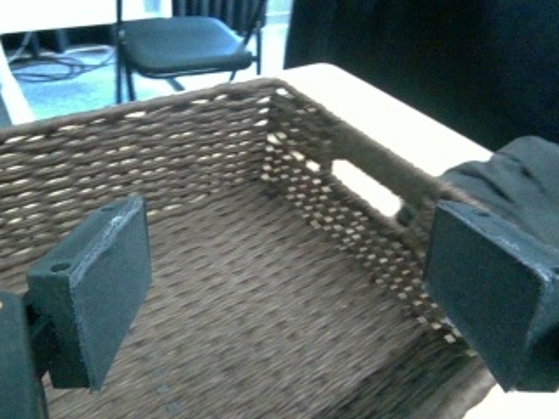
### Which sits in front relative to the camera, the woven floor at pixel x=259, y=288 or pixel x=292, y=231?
woven floor at pixel x=259, y=288

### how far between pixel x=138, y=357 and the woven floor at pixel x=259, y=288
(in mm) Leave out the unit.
102

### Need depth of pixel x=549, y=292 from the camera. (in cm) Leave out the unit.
7

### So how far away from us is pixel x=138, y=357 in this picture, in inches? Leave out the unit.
10

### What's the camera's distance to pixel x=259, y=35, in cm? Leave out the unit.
117

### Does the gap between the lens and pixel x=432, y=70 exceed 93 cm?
yes

